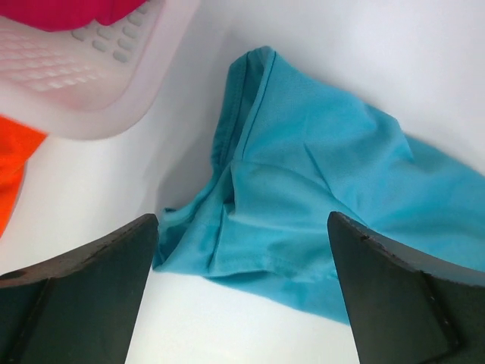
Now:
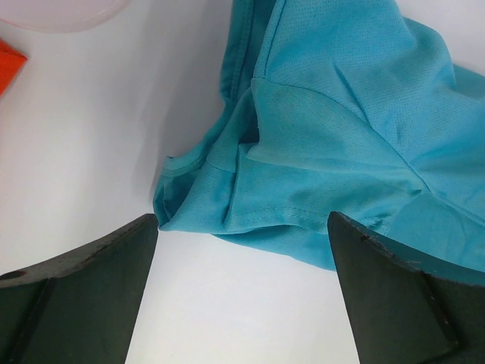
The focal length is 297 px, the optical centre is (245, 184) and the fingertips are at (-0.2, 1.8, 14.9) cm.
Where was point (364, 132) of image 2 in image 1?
[328, 201]
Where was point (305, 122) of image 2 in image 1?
[276, 193]
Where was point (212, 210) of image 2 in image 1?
[198, 257]
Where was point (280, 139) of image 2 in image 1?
[255, 206]
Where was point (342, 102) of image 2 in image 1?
[308, 177]
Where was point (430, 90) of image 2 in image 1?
[388, 165]
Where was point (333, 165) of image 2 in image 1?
[302, 226]
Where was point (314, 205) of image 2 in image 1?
[288, 256]
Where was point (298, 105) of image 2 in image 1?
[270, 180]
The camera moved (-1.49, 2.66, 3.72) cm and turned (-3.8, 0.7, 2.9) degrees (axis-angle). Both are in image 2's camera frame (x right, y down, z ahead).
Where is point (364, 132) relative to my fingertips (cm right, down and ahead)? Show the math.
In image 1: (328, 201)
Lens distortion: small
With the camera's turn undone = (328, 201) rotated by (3.8, -0.7, -2.9) degrees = (324, 177)
Shift in y = 177 − 132 = 45 px
Pixels from centre = 177 − 184 = -7 px
Depth = (focal length × move down − pixels from centre × move ahead) / shift = (297 × 2.66 − (-7) × 3.72) / 45 = (790.02 − (-26.04)) / 45 = 816.06 / 45 = 18.1 cm
Right of the camera = (x − centre x) × depth / focal length = (364 − 245) × 18.1 / 297 = 7.3 cm
Down from the camera = (y − centre y) × depth / focal length = (132 − 184) × 18.1 / 297 = -3.2 cm
Offset = (right, down, depth) − fingertips = (7.3, -3.2, 18.1) − (-0.2, 1.8, 14.9) = (7.5, -5.0, 3.2) cm
Between the fingers? no
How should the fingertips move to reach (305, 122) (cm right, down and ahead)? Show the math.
In image 1: (276, 193)
Lens distortion: small
With the camera's turn undone = (276, 193) rotated by (3.8, -0.7, -2.9) degrees = (272, 172)
Shift in y = 172 − 122 = 50 px
Pixels from centre = 172 − 184 = -12 px
Depth = (focal length × move down − pixels from centre × move ahead) / shift = (297 × 2.66 − (-12) × 3.72) / 50 = (790.02 − (-44.64)) / 50 = 834.66 / 50 = 16.7 cm
Right of the camera = (x − centre x) × depth / focal length = (305 − 245) × 16.7 / 297 = 3.4 cm
Down from the camera = (y − centre y) × depth / focal length = (122 − 184) × 16.7 / 297 = -3.5 cm
Offset = (right, down, depth) − fingertips = (3.4, -3.5, 16.7) − (-0.2, 1.8, 14.9) = (3.6, -5.3, 1.8) cm
Between the fingers? no
